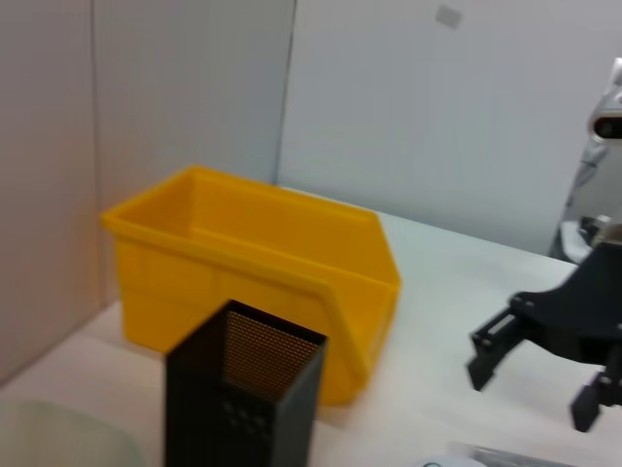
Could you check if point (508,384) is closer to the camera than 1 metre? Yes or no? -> Yes.
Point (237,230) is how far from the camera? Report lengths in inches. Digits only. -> 22.0
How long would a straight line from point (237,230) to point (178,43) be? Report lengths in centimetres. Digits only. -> 17.9
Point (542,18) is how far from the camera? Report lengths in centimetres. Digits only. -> 71.0
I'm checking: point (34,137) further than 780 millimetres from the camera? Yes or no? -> No.
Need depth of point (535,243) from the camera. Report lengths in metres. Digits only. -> 0.826
